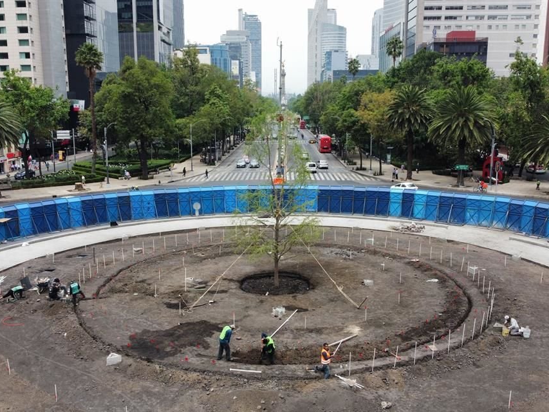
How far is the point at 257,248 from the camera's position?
28.5 metres

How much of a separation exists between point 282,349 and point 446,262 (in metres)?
17.4

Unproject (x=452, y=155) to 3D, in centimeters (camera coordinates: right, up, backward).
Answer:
(2727, 776, -7806)

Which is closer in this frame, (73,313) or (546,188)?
(73,313)

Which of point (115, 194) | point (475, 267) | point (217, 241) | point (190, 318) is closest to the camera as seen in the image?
point (190, 318)

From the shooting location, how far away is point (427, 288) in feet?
97.7

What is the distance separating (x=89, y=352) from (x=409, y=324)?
14.8 m

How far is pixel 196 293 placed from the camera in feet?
94.0

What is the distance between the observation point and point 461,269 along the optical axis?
33145 mm

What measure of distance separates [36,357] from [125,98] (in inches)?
2191

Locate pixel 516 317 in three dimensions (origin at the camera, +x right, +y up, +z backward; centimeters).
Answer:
(1200, -554, -2529)

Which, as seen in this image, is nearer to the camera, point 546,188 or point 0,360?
point 0,360

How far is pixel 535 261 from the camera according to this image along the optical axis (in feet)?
115

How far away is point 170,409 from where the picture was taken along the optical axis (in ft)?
56.9

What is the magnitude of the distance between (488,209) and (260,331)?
29539mm

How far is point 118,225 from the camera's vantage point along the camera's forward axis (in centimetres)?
4580

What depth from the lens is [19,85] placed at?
71433 mm

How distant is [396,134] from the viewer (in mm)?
77329

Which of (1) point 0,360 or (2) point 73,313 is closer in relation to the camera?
(1) point 0,360

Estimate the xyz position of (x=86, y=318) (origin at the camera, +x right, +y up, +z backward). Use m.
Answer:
(-9.47, -5.66, -25.12)

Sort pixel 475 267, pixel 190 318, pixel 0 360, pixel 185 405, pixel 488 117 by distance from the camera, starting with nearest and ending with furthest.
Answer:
pixel 185 405 < pixel 0 360 < pixel 190 318 < pixel 475 267 < pixel 488 117

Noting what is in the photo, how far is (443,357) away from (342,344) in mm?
4183

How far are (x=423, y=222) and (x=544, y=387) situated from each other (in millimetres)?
28866
